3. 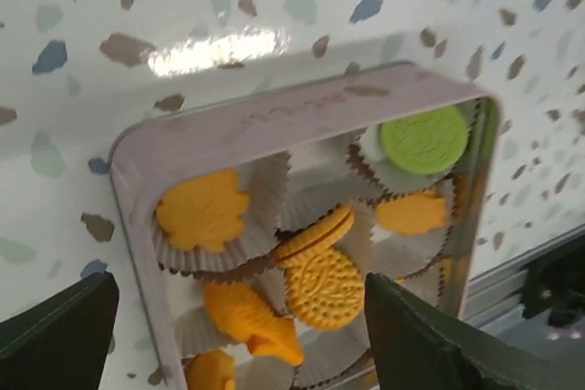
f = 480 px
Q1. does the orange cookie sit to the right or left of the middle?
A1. left

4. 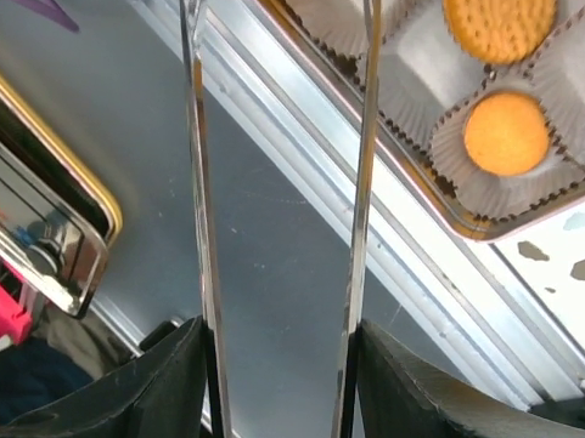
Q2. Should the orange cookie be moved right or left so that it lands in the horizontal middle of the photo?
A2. left

